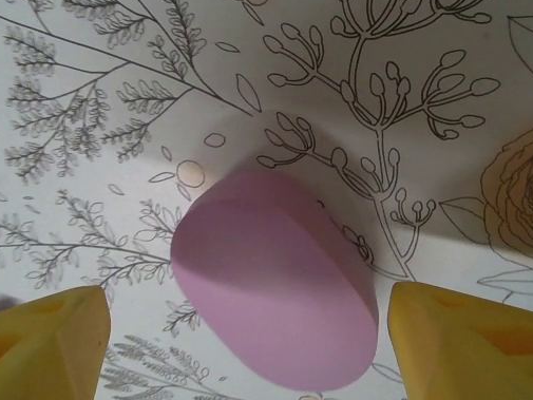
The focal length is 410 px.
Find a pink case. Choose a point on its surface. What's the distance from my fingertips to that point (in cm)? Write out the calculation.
Where the fingertips would meet: pixel (248, 303), depth: about 9.3 cm
Pink case: pixel (272, 279), depth: about 9.6 cm
Ahead = object depth - fingertip depth = 9.6 - 9.3 = 0.3 cm
Right of the fingertips: about 0.6 cm
Down from the fingertips: about -0.5 cm
Total distance = sqrt(ahead^2 + right^2 + down^2) = sqrt(0.3^2 + 0.6^2 + (-0.5)^2) = 0.8 cm
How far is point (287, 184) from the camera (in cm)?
10.9
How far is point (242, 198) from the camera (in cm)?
9.3
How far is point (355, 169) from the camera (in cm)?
10.9
